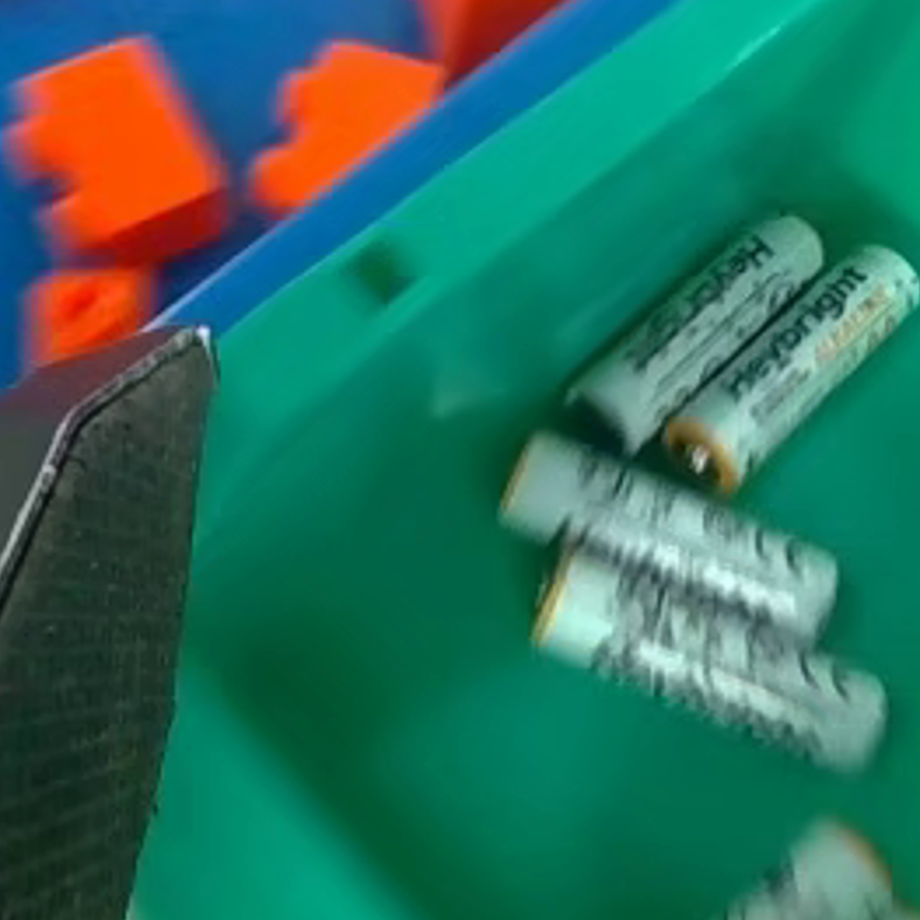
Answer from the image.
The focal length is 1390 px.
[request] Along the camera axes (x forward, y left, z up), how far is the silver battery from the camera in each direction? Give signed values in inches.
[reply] [8.5, -2.7, -0.2]
